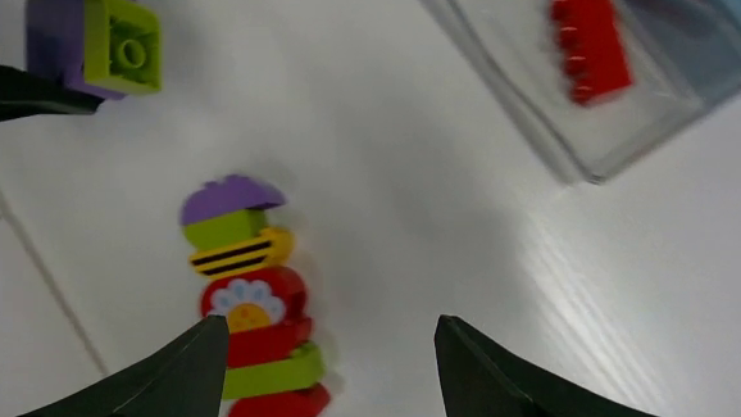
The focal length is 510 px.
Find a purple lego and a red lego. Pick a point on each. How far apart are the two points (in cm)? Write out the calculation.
Purple lego: pixel (237, 193), depth ≈ 31.1 cm
Red lego: pixel (582, 12), depth ≈ 25.1 cm
Difference across the image ≈ 20.3 cm
Depth difference = 31.1 - 25.1 = 6.0 cm
Total distance = √(difference across the image² + depth difference²) = √(20.3² + 6.0²) = 21.2 cm
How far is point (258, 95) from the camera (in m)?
0.337
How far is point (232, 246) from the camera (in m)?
0.313
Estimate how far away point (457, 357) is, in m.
0.126
